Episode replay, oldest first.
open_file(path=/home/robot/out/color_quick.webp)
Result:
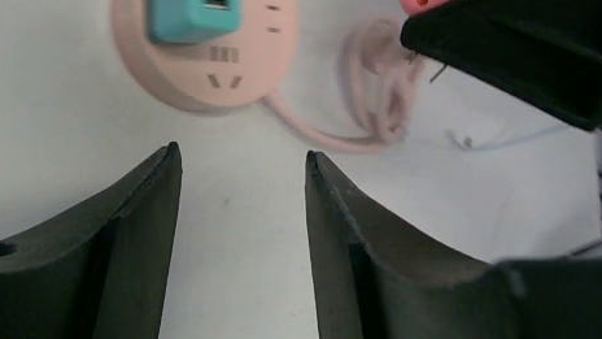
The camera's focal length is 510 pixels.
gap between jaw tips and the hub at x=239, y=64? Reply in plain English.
The hub at x=239, y=64 lies roughly 12.9 centimetres from the fingertips.

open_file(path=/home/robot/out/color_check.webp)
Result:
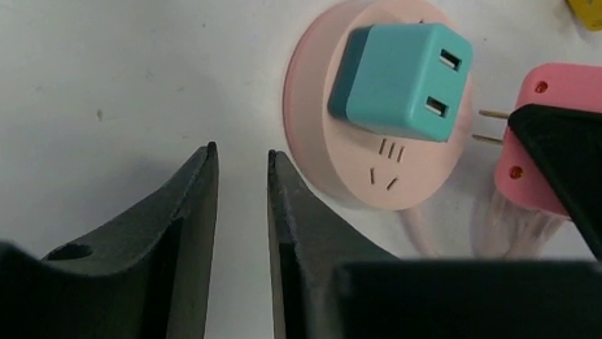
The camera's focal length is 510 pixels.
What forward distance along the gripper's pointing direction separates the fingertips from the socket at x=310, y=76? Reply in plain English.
Moving straight along its axis, the tool tip reaches the level of the socket at x=310, y=76 after 6.5 centimetres.

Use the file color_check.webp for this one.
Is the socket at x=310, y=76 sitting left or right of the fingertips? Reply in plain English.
With the gripper as reference, the socket at x=310, y=76 sits to the right.

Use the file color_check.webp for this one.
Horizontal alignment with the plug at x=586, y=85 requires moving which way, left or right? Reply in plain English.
The side of the gripper that the plug at x=586, y=85 is on is the right.

